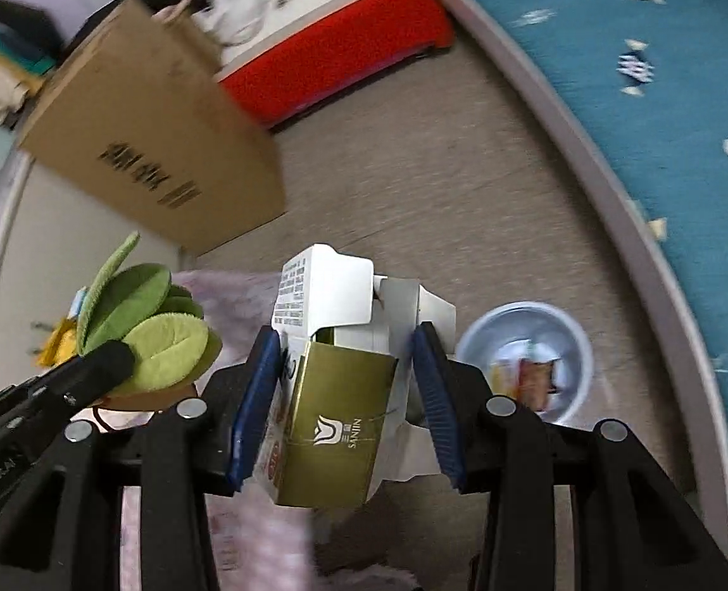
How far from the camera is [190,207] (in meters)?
1.16

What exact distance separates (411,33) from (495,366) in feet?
3.55

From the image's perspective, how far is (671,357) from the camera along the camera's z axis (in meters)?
0.49

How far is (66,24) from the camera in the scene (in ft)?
2.84

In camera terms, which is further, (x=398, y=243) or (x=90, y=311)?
(x=398, y=243)

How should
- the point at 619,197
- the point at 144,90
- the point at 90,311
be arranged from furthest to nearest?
the point at 144,90 → the point at 619,197 → the point at 90,311

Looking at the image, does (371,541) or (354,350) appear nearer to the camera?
(354,350)

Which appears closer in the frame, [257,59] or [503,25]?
[503,25]

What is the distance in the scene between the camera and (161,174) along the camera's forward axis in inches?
39.20

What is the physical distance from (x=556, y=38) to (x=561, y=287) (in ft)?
1.89

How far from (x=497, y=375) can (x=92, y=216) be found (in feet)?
4.05

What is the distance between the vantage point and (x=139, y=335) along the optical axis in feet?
0.51

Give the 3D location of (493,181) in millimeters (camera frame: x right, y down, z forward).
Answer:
(369, -311, 1026)

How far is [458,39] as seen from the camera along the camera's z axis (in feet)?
3.99

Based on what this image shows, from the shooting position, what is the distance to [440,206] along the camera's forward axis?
1.07m

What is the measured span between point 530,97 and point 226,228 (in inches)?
41.27

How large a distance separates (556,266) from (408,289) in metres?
0.91

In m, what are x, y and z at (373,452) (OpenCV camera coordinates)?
(0.003, 0.046, 0.108)

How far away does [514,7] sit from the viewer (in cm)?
64.4

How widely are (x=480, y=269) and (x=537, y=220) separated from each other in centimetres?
20.3

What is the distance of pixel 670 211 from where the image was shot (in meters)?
0.43

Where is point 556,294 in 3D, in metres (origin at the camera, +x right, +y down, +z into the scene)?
(0.471, 0.011, 0.877)

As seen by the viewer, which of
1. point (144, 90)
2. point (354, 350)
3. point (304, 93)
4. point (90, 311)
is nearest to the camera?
point (354, 350)
